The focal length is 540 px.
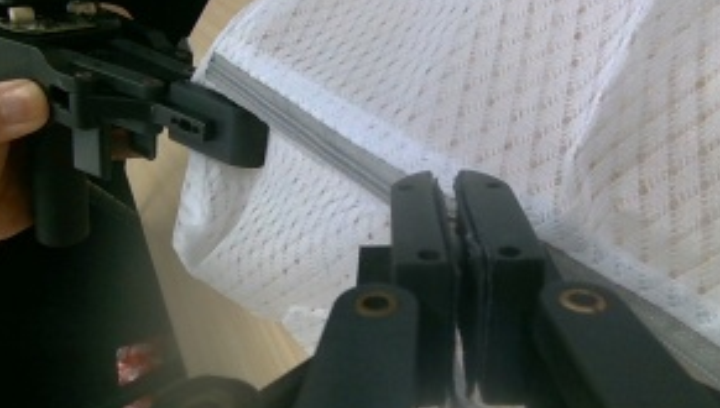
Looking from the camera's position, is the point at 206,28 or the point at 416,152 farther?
the point at 206,28

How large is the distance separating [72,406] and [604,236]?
1505 mm

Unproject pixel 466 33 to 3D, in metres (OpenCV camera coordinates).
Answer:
(0.036, -0.058, 0.177)

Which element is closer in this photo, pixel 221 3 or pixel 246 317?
pixel 246 317

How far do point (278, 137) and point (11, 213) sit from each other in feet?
0.458

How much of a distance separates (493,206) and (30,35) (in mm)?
175

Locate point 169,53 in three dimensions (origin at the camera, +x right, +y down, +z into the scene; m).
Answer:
(-0.076, -0.061, 0.220)

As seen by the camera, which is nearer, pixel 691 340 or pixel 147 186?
pixel 691 340

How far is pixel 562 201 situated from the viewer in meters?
0.131

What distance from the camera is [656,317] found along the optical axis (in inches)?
3.89

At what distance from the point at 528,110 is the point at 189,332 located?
22.6 centimetres

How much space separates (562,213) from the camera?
128 mm

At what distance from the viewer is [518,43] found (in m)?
0.167

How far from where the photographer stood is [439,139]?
6.37 inches

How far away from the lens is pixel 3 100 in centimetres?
18.5

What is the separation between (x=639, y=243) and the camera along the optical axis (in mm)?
113

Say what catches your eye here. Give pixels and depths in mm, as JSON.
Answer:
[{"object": "zipper", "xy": [295, 124], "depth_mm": 173}]

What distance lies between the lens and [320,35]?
188mm
